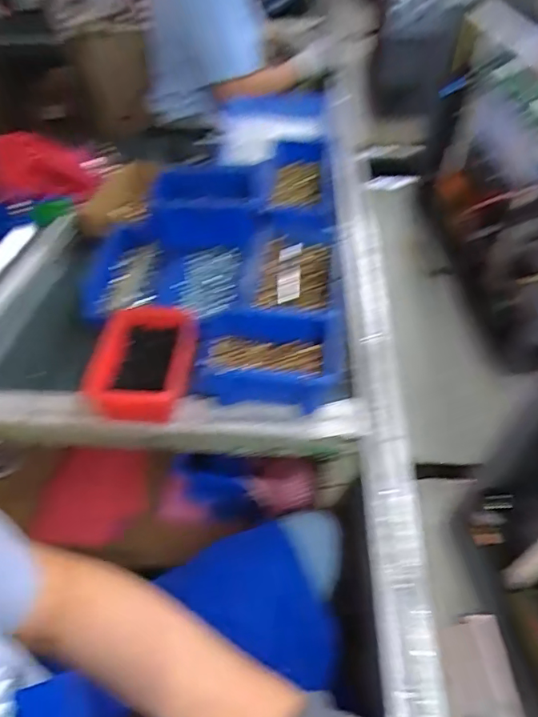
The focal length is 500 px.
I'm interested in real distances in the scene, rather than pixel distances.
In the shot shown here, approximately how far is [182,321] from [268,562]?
32.4 centimetres

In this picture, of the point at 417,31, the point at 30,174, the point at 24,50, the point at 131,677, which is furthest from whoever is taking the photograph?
the point at 24,50

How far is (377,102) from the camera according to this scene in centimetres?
121.5

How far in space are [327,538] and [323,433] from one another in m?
0.156

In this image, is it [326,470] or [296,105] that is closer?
[326,470]

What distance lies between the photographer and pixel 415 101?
1187 millimetres

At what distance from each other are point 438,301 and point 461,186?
193mm

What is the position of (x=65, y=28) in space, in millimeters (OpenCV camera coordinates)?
(-668, -1082, 1625)

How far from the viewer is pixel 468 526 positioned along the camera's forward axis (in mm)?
480

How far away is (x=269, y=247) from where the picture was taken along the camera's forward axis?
0.700 meters

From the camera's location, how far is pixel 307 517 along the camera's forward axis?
0.631 metres

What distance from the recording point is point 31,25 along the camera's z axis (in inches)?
67.79

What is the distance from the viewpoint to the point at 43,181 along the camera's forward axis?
35.40 inches

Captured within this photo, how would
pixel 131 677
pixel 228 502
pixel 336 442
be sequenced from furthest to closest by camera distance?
pixel 228 502, pixel 336 442, pixel 131 677

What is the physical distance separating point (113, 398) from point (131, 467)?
43.8 centimetres

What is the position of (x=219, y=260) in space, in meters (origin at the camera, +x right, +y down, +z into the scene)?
(-0.069, -0.136, 0.690)

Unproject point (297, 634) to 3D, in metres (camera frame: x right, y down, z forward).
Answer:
(0.035, 0.343, 0.615)

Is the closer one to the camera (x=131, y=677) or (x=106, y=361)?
(x=131, y=677)

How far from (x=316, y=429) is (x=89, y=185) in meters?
0.665

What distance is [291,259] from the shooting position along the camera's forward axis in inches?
27.63

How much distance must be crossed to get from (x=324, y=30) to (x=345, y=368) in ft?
4.627

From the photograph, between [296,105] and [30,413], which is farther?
[296,105]

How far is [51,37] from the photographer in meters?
1.713
